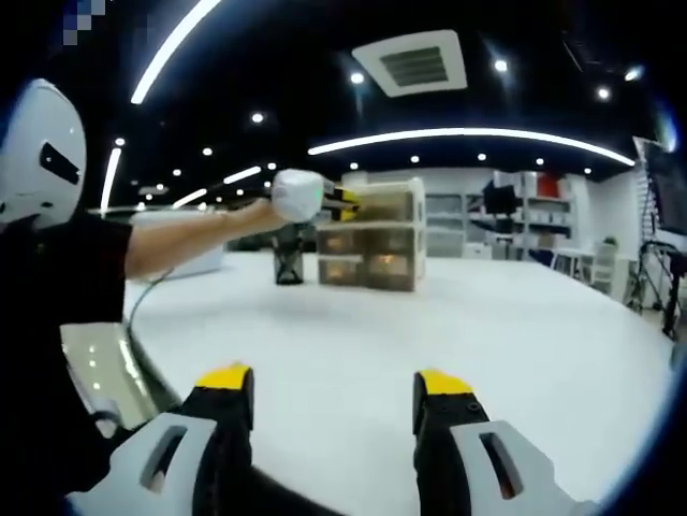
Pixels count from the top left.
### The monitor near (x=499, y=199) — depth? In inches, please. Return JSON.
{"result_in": 92.3}

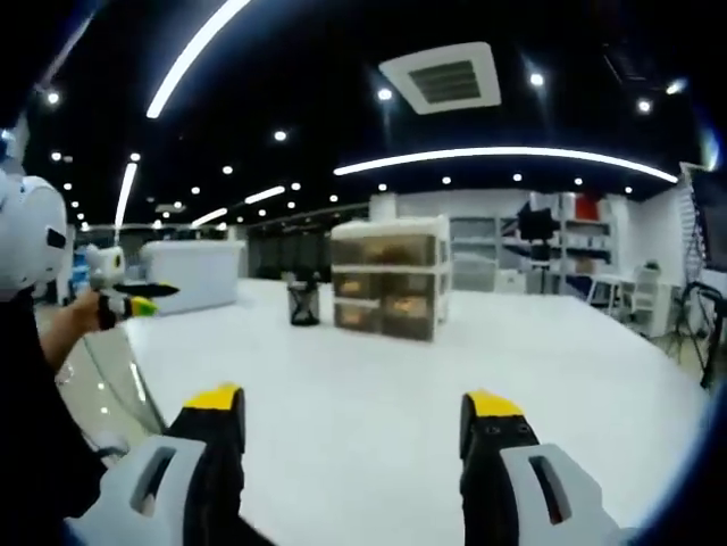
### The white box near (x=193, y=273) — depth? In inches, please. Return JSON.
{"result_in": 27.5}

